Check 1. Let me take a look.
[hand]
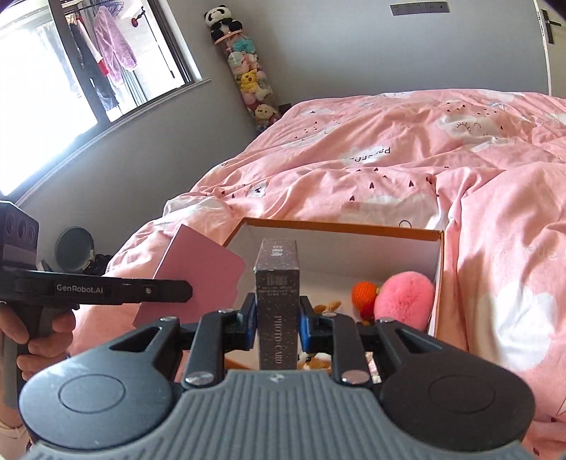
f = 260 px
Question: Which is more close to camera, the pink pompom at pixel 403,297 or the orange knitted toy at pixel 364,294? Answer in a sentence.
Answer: Between the pink pompom at pixel 403,297 and the orange knitted toy at pixel 364,294, the lens is nearest to the pink pompom.

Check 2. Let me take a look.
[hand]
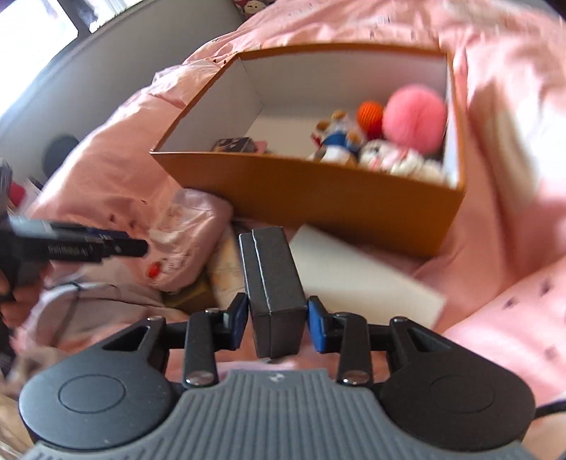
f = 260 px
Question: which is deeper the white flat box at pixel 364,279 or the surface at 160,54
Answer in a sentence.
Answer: When the white flat box at pixel 364,279 and the surface at 160,54 are compared by camera distance, the farther is the surface at 160,54.

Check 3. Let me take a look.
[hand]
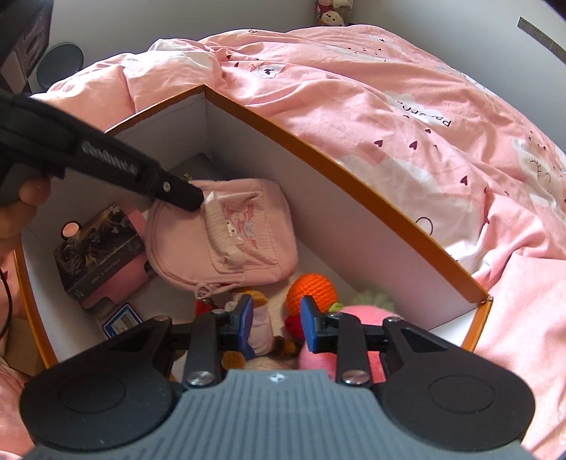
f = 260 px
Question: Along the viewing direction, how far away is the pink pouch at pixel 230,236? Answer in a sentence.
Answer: The camera sees the pink pouch at pixel 230,236 at a depth of 7.5 inches.

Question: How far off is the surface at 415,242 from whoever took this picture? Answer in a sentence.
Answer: From the viewpoint of this photo, the surface at 415,242 is 5.9 inches away.

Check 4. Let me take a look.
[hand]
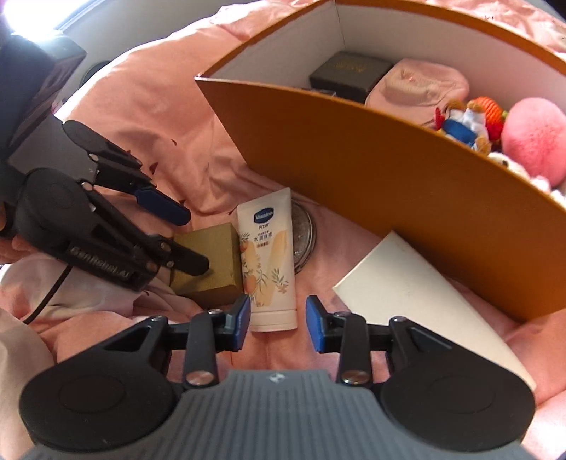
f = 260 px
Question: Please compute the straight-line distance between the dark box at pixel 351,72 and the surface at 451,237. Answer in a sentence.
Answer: The dark box at pixel 351,72 and the surface at 451,237 are 8.5 inches apart.

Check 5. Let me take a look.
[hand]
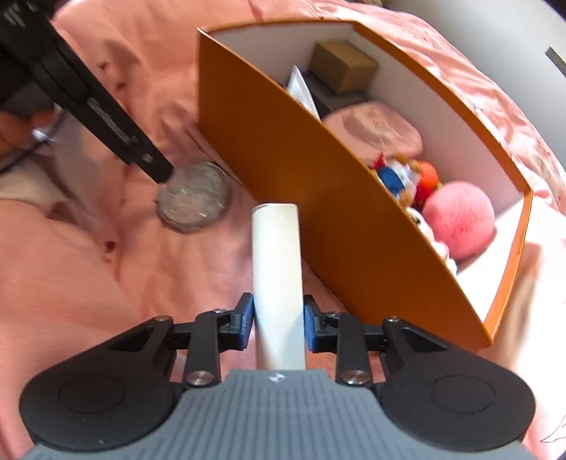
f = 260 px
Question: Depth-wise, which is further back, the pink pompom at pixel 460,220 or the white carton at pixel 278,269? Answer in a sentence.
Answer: Of the pink pompom at pixel 460,220 and the white carton at pixel 278,269, the one with the larger depth is the pink pompom.

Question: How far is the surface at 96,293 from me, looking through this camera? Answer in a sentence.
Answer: The depth of the surface at 96,293 is 5.0 inches.

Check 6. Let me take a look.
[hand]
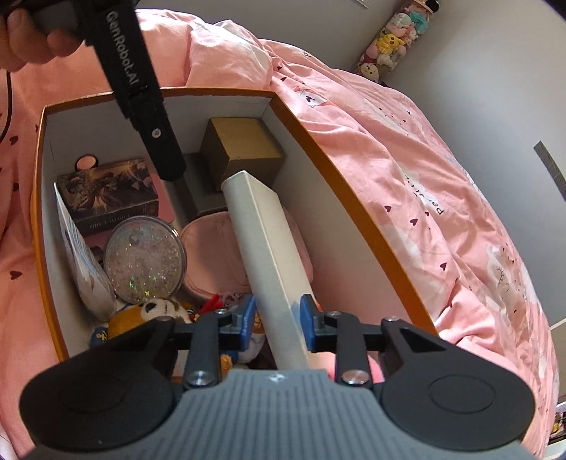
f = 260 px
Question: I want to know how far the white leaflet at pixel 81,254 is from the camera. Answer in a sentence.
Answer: The range from the camera to the white leaflet at pixel 81,254 is 4.5 inches.

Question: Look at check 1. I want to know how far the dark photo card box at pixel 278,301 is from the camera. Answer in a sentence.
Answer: In camera coordinates, the dark photo card box at pixel 278,301 has a depth of 4.5 inches.

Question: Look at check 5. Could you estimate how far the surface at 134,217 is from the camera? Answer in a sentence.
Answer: The surface at 134,217 lies at roughly 8.7 inches from the camera.

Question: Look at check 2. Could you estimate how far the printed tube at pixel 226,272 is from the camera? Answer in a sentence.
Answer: The distance between the camera and the printed tube at pixel 226,272 comes out to 11.1 inches.

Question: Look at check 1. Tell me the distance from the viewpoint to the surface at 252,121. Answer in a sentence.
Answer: The surface at 252,121 appears at a camera distance of 88.2 inches.

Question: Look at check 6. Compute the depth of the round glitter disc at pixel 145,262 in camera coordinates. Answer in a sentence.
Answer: The camera is separated from the round glitter disc at pixel 145,262 by 7.2 inches.

